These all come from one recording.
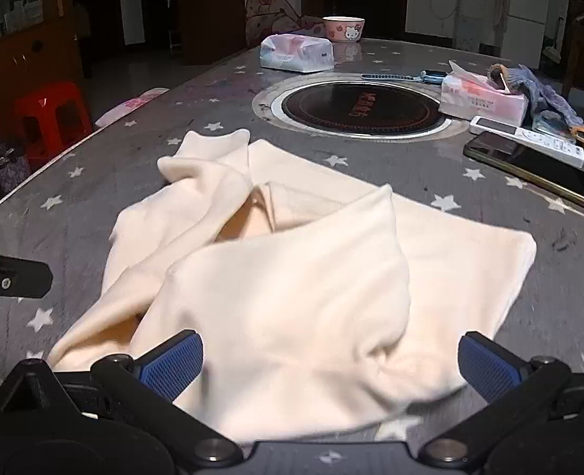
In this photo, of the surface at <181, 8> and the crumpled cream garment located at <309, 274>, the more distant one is the surface at <181, 8>.
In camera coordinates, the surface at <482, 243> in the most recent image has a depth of 26.1 cm.
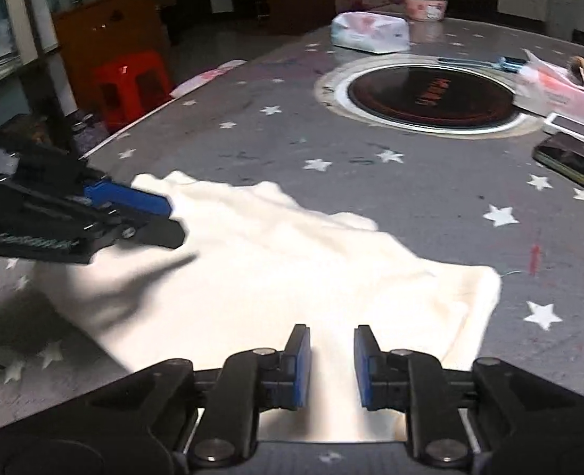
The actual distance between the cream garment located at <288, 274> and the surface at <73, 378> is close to 15.2 cm.
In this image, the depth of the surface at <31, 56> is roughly 119.0 cm.
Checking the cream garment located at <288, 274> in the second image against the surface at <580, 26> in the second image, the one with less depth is the cream garment located at <288, 274> in the second image.
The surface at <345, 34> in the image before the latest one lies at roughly 92.0 cm from the camera.
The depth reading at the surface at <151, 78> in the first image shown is 323.1 cm.
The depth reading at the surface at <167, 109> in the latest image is 51.9 cm.
